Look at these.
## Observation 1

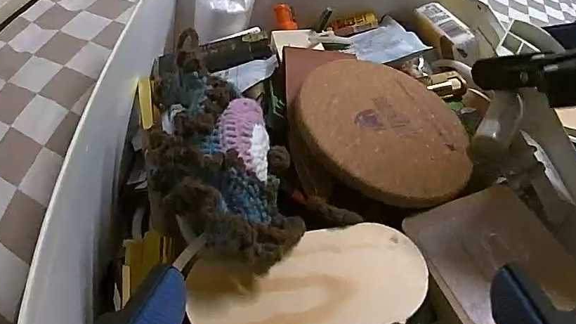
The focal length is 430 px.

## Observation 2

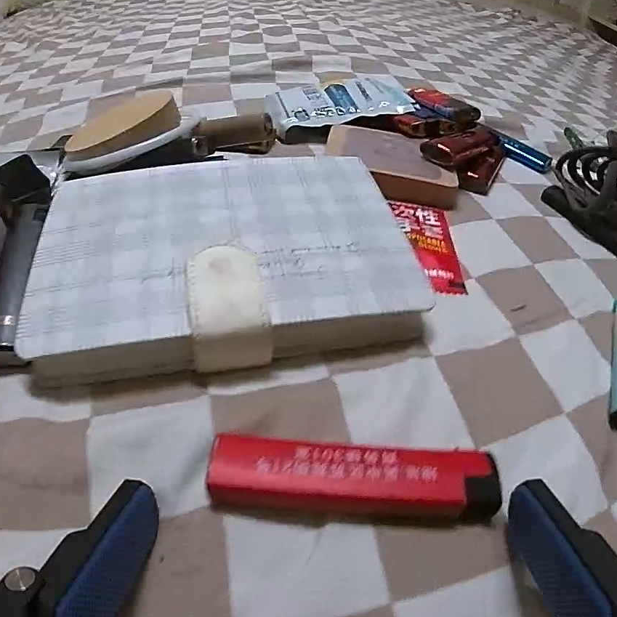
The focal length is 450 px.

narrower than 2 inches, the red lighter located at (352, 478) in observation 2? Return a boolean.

true

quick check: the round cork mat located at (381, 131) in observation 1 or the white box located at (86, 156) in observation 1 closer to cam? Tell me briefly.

I'd say the white box.

